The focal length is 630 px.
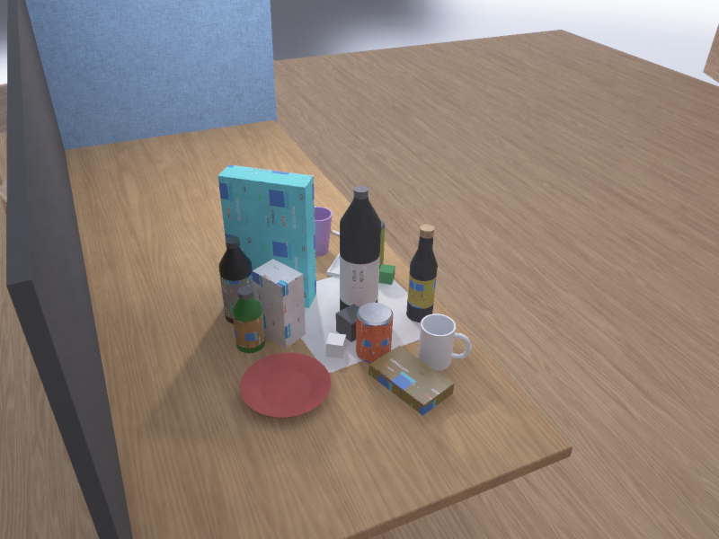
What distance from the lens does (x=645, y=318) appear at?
2720 mm

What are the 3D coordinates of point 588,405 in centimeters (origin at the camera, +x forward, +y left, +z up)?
(229.4, -82.9, -49.4)

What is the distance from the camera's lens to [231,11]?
2.161 meters

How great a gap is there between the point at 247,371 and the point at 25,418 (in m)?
1.355

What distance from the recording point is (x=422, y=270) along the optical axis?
1353 mm

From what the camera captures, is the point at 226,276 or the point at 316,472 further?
the point at 226,276

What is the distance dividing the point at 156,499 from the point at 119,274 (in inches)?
27.25

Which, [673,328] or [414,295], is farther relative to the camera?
[673,328]

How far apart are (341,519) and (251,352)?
0.441 metres

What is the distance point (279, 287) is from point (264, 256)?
0.172m

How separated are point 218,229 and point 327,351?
608mm

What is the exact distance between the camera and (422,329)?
4.162ft

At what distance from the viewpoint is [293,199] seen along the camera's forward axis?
1.314 metres

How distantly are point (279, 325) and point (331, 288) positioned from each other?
23.9 cm

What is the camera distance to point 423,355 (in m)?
1.296

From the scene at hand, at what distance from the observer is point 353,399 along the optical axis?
4.048 feet

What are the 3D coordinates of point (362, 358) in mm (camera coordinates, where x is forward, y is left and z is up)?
(1315, -7, -186)

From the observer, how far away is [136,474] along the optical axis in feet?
3.543

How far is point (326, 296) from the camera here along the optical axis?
150.8 cm

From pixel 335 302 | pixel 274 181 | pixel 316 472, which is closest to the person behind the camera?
pixel 316 472

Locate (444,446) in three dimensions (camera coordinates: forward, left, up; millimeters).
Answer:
(1143, -154, -319)

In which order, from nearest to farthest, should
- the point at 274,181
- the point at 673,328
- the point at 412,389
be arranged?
1. the point at 412,389
2. the point at 274,181
3. the point at 673,328
